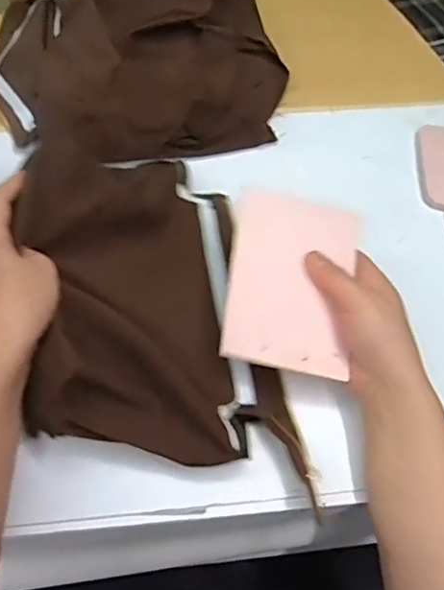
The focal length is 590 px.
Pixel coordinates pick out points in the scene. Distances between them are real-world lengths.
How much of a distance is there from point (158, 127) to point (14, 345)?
28.5 centimetres

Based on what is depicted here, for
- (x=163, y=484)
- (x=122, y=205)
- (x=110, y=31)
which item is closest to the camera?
(x=163, y=484)

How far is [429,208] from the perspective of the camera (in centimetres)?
60.9

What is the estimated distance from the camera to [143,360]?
0.435m

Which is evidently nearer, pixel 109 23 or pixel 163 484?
pixel 163 484

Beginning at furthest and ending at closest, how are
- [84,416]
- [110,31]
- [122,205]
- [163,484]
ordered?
[110,31] → [122,205] → [163,484] → [84,416]

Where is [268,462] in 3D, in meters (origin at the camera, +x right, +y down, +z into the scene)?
(0.036, 0.131, 0.455)

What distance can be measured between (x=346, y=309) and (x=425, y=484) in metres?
0.136

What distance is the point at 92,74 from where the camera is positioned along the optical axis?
1.814 ft

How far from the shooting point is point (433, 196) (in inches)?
24.08

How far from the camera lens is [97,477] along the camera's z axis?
0.445 m

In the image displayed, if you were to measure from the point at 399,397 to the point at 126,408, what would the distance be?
0.648 feet

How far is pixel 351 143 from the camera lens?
65.6cm

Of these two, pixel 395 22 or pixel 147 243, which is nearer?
pixel 147 243

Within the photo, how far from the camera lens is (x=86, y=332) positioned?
0.417 meters

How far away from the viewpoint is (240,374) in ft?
1.544

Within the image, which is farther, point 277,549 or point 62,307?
point 277,549

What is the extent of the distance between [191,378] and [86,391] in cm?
8.6

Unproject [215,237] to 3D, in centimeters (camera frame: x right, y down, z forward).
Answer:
(-0.6, -5.4, 55.3)

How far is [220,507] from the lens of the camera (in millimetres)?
438

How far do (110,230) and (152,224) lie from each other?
0.048 meters

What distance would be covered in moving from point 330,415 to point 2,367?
0.258 metres

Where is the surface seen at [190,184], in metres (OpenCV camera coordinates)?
(-0.031, -0.108, 0.575)
